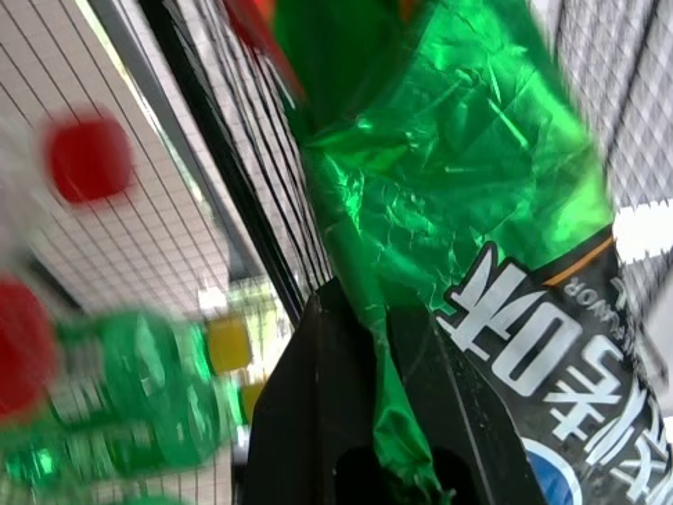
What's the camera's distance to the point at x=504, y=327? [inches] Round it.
4
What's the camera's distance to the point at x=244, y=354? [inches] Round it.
10
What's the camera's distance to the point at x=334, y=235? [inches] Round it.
3
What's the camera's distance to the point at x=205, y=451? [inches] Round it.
10
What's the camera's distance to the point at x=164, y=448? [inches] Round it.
10
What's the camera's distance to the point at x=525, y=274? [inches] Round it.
4
